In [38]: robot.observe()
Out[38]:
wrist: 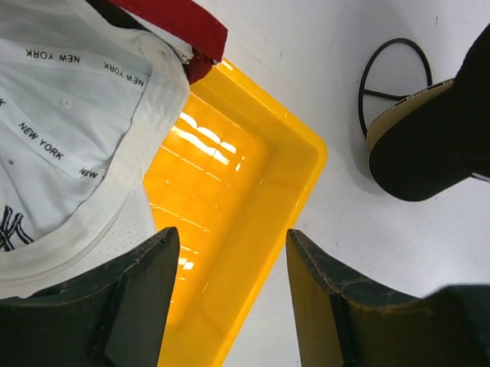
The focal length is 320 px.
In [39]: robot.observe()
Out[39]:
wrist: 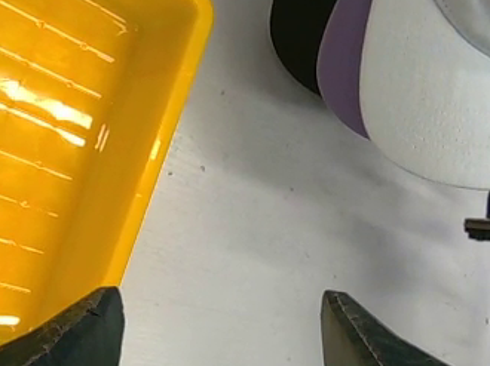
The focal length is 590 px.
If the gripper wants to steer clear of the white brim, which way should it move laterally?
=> left
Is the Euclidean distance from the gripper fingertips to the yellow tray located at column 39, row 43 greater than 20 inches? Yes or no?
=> no
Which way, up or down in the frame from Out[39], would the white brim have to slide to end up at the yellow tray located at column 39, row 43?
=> up
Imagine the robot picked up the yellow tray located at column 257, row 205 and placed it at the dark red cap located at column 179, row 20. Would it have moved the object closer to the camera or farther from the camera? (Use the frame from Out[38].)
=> closer
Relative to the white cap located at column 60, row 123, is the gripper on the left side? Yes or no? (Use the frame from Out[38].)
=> no
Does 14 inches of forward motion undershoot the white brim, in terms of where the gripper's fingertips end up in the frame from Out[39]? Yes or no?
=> no
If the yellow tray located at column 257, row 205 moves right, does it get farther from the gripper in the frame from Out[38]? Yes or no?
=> yes
